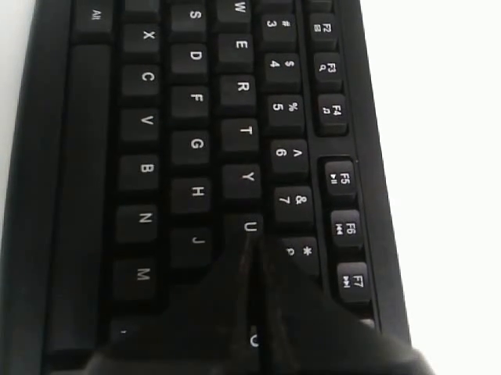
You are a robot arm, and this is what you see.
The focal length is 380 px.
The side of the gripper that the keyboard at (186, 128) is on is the left.
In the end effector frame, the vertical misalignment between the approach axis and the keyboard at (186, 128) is 37 mm up.
